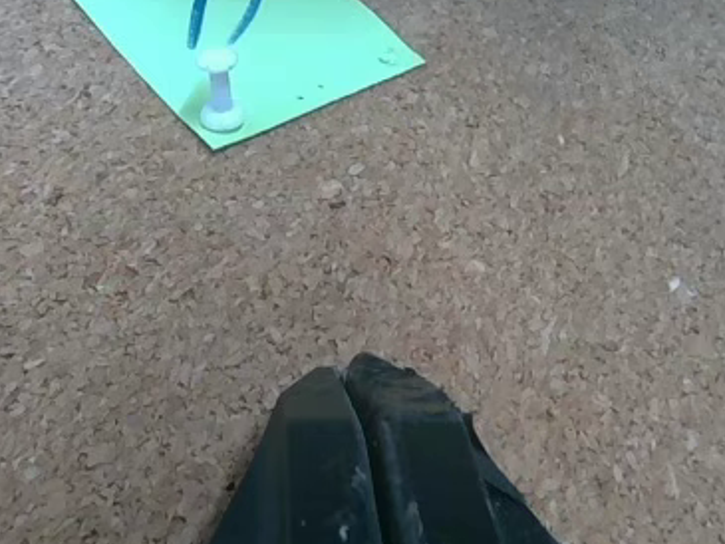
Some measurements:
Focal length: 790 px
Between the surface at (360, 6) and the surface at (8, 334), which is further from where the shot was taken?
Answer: The surface at (360, 6)
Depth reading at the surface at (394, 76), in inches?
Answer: 6.0 inches
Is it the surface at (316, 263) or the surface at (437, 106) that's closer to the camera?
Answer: The surface at (316, 263)
